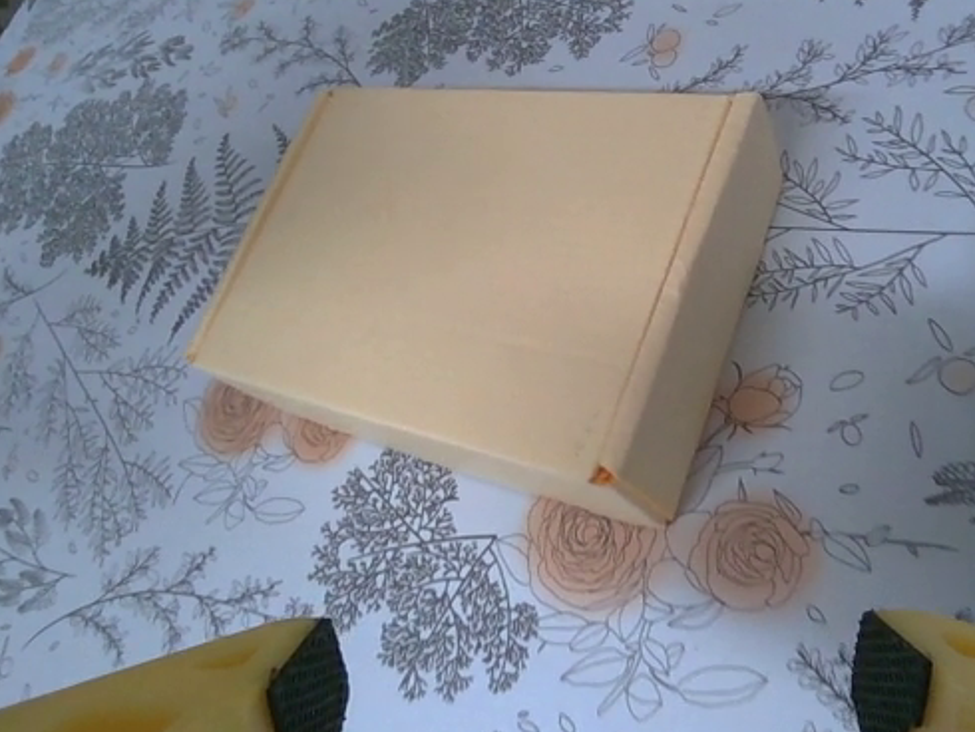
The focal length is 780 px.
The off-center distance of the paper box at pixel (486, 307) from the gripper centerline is 2.6 centimeters left.
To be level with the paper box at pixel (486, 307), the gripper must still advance 10.9 centimeters.
